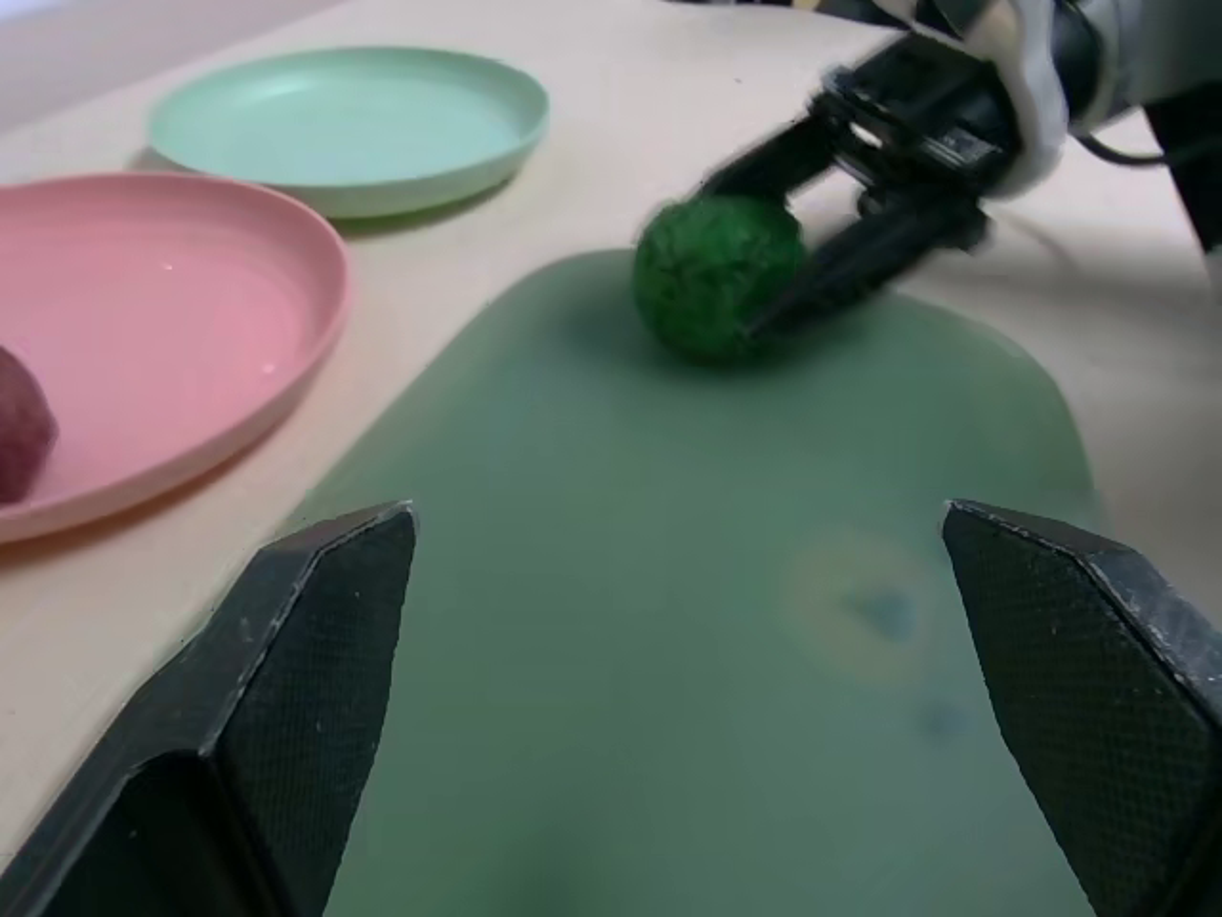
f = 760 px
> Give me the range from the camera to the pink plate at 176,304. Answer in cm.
Looks like 27.7 cm.
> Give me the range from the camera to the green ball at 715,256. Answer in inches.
Estimated at 9.1 in.
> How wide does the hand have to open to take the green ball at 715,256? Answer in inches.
Somewhere near 1.8 in.
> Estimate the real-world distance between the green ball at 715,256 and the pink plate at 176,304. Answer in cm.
The distance is about 19.9 cm.
